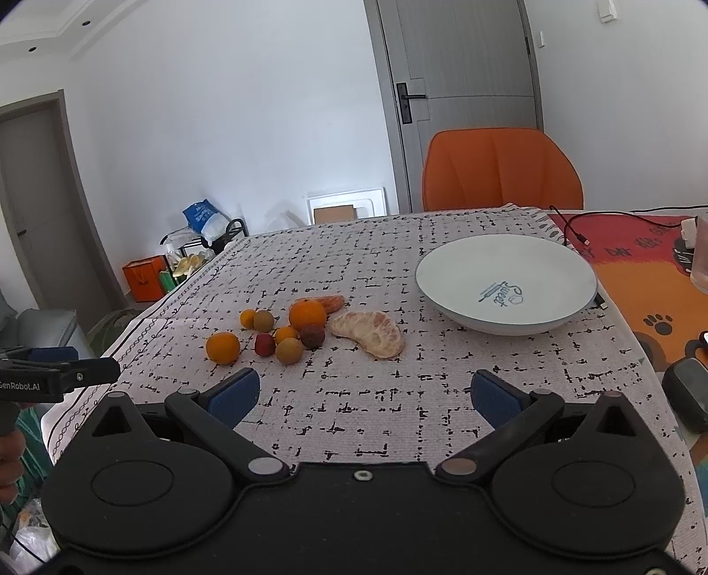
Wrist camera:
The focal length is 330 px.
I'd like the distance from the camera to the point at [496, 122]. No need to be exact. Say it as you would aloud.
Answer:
one hundred fifty-two centimetres
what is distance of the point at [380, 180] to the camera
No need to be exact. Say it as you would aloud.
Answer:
one hundred seventy-nine centimetres
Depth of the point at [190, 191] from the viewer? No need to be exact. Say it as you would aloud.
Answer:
one hundred ninety-seven centimetres
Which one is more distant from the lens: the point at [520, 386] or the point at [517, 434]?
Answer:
the point at [520, 386]
